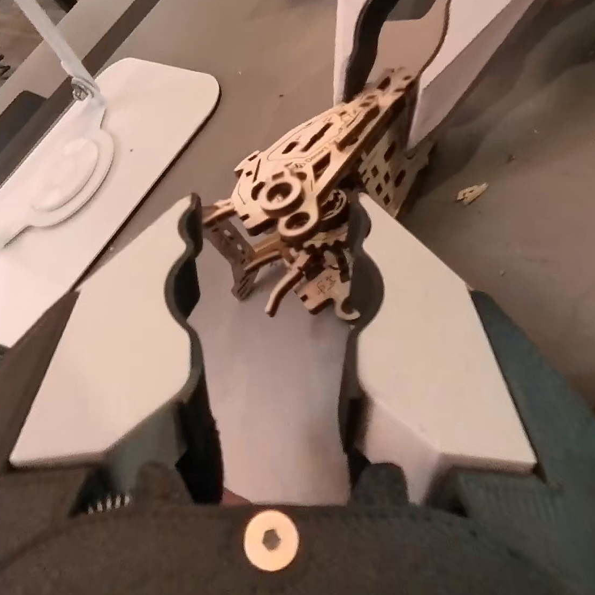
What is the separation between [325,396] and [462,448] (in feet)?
0.34

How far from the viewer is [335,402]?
165 millimetres

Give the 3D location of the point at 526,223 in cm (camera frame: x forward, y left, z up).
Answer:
(16.0, -8.4, 2.9)

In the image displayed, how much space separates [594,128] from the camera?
162 millimetres

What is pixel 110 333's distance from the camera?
8.2 centimetres

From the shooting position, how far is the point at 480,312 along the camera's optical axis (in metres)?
0.09

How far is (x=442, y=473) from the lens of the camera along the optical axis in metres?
0.07

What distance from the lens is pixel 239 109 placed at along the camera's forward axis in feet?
0.84

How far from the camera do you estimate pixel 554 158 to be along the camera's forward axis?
16.4 cm

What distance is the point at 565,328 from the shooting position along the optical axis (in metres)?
0.14

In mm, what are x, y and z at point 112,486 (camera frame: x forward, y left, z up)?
(67, 28, -27)

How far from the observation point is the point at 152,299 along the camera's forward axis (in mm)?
89

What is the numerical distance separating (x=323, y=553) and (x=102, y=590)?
0.02 metres

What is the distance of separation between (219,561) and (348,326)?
0.418ft

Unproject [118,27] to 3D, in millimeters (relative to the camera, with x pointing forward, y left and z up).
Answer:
(384, 177, 269)
